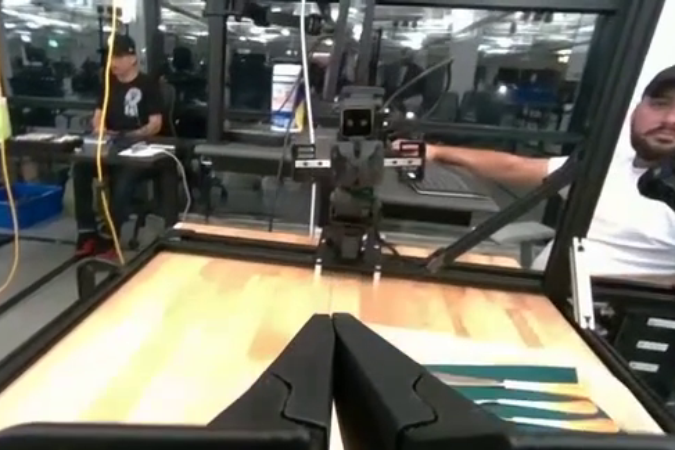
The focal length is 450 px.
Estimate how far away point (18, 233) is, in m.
3.090
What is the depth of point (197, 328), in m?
0.626
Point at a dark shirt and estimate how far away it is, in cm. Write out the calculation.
Pixel: (136, 96)
Opposite edges: (108, 102), (161, 102)
Span in the image = 161 - 108 = 53 px
Physical span ≈ 29.1 cm
Depth = focal length × physical span / span in the image = 450 × 29.1 / 53 = 247.1 cm
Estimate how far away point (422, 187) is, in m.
1.137
